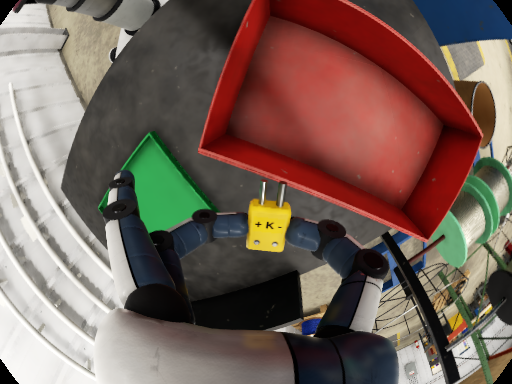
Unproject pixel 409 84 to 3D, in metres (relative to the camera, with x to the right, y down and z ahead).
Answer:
(0.231, -0.162, 0.174)

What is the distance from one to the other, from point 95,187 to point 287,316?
0.52m

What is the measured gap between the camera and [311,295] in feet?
6.18

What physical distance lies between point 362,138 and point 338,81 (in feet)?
0.30

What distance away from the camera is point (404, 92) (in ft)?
0.64

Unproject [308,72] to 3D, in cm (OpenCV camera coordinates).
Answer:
(7.2, -16.4, 20.8)

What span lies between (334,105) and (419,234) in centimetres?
23.9

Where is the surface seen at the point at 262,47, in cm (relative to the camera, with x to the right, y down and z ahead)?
(0.9, -19.8, 19.8)

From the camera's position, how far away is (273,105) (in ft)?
0.77

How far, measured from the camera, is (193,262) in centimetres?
39.8

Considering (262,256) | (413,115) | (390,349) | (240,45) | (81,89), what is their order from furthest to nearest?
(81,89) → (262,256) → (413,115) → (240,45) → (390,349)

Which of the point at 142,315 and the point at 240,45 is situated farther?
the point at 240,45

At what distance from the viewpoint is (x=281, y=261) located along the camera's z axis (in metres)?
0.37

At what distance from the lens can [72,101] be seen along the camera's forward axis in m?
0.94

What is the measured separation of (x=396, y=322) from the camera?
243.4cm

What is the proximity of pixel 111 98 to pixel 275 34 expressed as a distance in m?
0.31

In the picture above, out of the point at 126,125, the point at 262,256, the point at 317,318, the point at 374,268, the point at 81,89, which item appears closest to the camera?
the point at 374,268

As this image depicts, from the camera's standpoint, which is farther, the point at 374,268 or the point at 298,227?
the point at 298,227

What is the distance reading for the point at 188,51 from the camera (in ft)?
0.68

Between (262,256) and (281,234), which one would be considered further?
(262,256)

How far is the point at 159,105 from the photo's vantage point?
246mm

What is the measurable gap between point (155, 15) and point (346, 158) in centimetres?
40.1

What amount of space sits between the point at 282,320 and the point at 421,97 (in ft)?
1.51
